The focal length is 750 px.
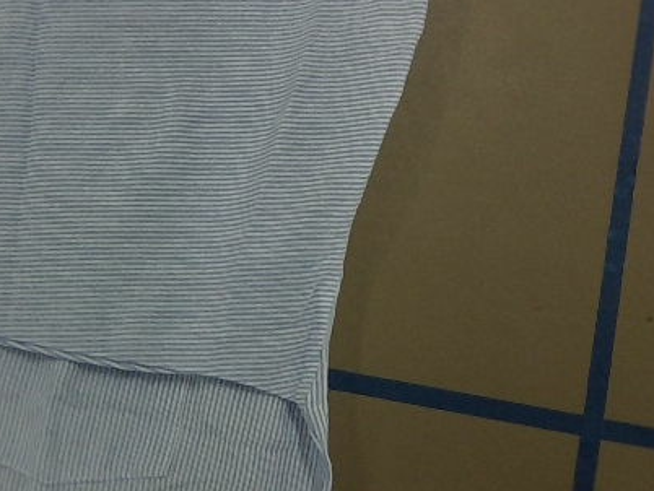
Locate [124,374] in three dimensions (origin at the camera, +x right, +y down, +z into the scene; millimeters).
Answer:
(-95, 61, 346)

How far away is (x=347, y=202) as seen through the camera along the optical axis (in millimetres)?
362

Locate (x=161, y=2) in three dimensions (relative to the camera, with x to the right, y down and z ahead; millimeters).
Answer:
(-83, -122, 370)

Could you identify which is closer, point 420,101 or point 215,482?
point 215,482

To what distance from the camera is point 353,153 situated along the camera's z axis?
364 millimetres

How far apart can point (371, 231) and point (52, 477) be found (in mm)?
189

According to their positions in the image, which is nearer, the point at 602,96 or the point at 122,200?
the point at 122,200

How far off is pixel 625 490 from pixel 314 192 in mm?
205

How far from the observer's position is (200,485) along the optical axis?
346mm

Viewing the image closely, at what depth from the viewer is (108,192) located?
0.353m

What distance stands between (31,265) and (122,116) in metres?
0.085

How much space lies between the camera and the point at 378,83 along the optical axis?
369 mm

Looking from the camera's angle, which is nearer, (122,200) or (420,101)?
(122,200)

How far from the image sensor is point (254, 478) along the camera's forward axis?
0.349 metres

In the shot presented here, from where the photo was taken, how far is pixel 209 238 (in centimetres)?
35.6

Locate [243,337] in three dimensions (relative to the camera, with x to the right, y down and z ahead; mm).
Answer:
(-39, 43, 348)

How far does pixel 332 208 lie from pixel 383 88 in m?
0.064

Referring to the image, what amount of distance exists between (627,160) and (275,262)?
185 mm

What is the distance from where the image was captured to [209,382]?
1.153ft

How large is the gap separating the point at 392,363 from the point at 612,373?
10.7 centimetres

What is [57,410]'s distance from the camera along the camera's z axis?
33.7 cm
